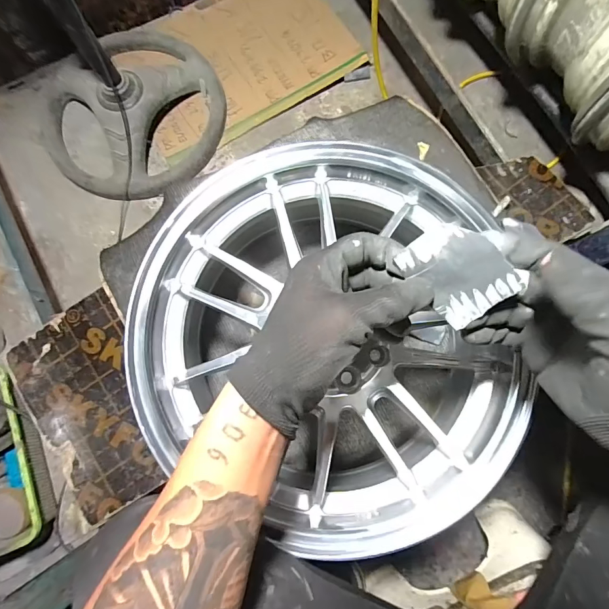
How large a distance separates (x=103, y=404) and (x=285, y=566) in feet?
1.310

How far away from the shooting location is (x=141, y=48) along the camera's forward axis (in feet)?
3.184

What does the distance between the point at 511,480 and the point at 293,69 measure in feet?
3.213

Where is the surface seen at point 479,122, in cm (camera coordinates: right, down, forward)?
(31.5, -32.8, 67.7)

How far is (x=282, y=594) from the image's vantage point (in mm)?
296

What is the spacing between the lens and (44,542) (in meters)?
0.683

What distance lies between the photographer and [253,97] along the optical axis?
88.4cm

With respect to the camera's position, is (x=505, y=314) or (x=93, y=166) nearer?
(x=505, y=314)

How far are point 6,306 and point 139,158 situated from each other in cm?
41.8

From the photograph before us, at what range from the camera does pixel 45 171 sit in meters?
0.837

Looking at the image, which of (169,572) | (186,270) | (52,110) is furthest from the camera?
(52,110)

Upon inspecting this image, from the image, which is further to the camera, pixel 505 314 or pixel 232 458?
pixel 505 314

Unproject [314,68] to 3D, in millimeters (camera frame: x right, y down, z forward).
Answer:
(24, -548, 871)

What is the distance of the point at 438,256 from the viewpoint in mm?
240

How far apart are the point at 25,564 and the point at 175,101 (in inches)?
38.39

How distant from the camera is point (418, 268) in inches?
9.65

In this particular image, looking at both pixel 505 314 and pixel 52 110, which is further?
pixel 52 110

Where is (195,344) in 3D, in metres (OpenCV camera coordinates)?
(-0.157, 0.058, 0.541)

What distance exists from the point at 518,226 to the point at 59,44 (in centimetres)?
107.7

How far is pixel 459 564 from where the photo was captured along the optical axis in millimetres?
668

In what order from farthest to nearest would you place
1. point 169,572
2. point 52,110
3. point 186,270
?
point 52,110
point 186,270
point 169,572

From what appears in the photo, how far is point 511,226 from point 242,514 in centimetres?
54.5

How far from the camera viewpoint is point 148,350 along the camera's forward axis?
1.253 feet
